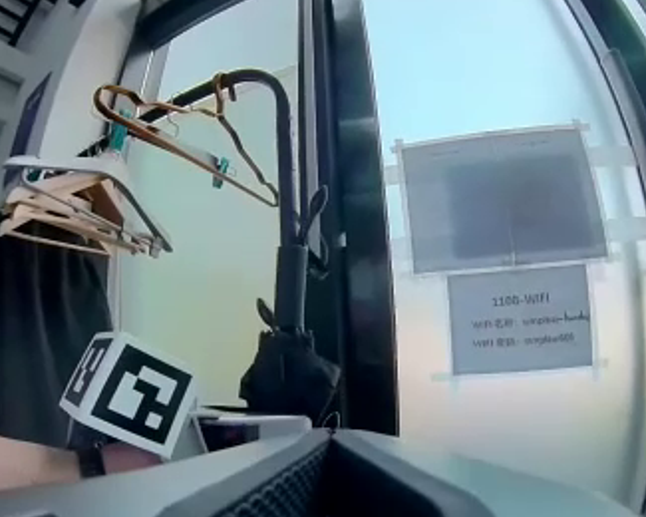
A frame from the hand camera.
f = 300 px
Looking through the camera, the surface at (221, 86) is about 46.6 centimeters away.
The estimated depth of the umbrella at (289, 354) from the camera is 29.8 centimeters.
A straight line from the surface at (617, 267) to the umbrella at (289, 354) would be 66.7 centimeters long.
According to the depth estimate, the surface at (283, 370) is 28.9 centimeters from the camera.
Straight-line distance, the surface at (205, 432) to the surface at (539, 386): 61.6 centimeters.
